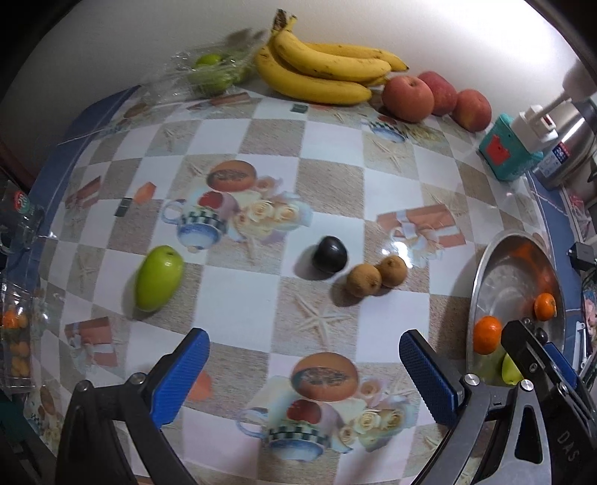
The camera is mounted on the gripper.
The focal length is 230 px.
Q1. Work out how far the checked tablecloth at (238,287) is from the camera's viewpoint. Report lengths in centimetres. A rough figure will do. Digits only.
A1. 18

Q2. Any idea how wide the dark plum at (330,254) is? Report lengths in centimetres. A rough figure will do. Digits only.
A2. 3

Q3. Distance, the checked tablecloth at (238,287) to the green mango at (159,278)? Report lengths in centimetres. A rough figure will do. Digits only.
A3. 7

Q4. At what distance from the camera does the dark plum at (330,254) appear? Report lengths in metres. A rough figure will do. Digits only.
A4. 0.17

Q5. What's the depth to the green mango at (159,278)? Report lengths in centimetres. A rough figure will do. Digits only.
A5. 15

